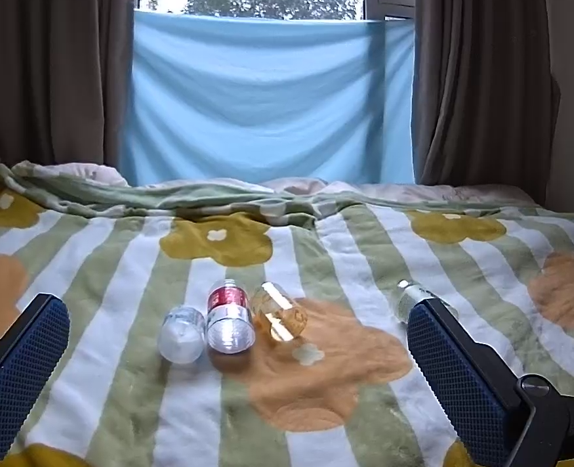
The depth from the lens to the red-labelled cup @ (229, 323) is 0.526 metres.
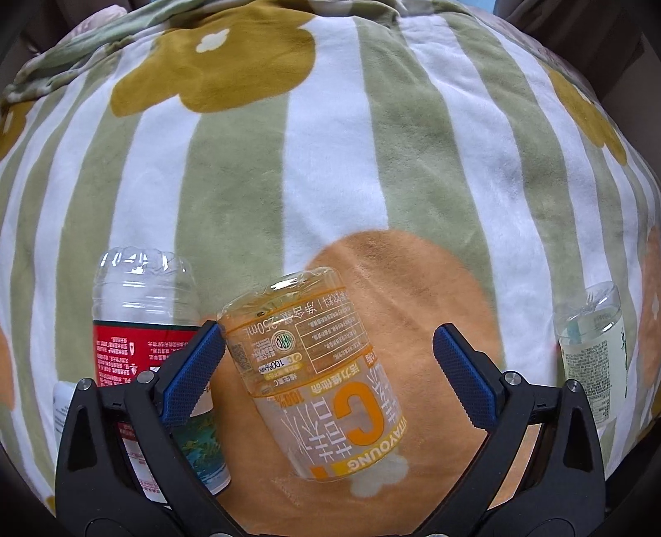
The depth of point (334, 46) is 0.188 metres.
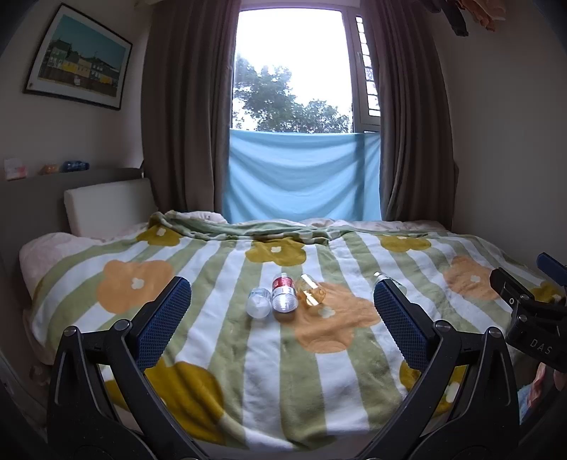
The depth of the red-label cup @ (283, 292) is 0.512 metres.
